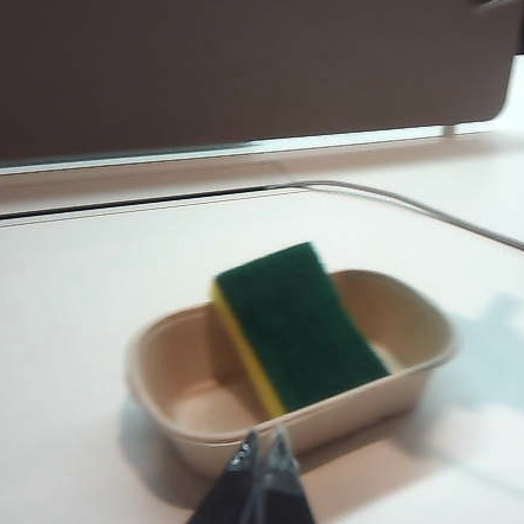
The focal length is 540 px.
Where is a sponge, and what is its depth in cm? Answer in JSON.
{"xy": [295, 325], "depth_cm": 30.7}
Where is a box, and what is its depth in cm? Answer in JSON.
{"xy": [397, 394], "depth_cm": 29.4}
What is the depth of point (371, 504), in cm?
26.8
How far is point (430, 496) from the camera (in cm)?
27.4
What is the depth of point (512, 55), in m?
0.804
